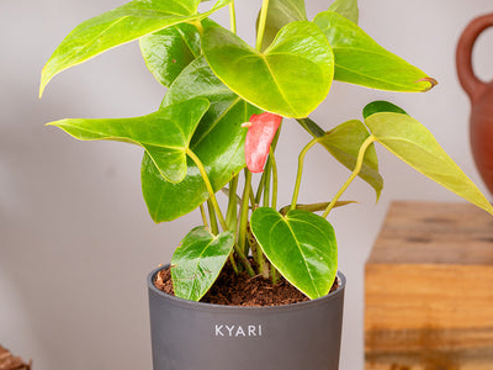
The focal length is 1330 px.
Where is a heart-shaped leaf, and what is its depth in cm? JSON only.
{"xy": [203, 143], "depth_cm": 76.0}
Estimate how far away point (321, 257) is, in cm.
72.3
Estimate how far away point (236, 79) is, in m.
0.677
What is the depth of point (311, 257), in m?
0.723
